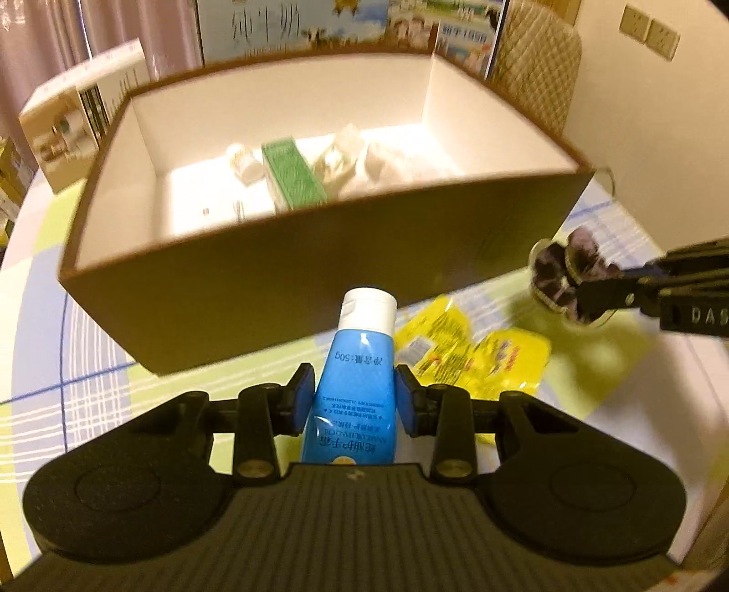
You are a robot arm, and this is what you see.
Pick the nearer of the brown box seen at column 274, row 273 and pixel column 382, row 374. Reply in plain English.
That's pixel column 382, row 374.
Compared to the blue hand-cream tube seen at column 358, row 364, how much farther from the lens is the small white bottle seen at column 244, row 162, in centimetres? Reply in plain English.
The small white bottle seen at column 244, row 162 is 17.1 centimeters farther back.
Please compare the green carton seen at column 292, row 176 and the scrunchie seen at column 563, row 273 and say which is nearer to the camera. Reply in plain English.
I'd say the scrunchie.
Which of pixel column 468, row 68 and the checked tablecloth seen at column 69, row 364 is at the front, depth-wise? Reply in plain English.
The checked tablecloth seen at column 69, row 364, by the look of it.
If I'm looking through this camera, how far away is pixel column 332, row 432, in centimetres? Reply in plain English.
About 12.1 centimeters.
